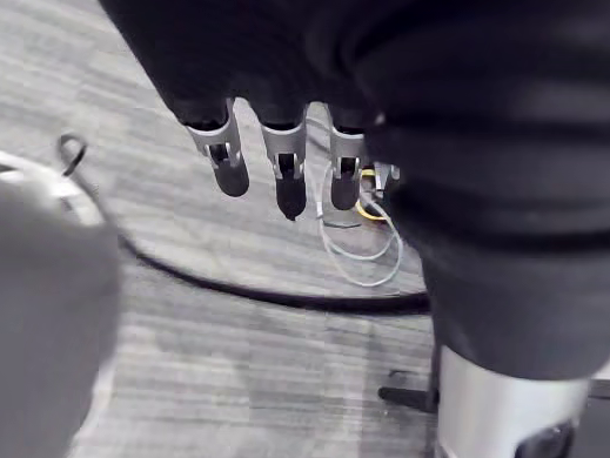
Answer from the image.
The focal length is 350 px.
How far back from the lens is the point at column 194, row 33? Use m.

Approximately 0.066m

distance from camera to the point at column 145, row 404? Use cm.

Approximately 53.3cm

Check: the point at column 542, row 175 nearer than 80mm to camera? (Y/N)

Y

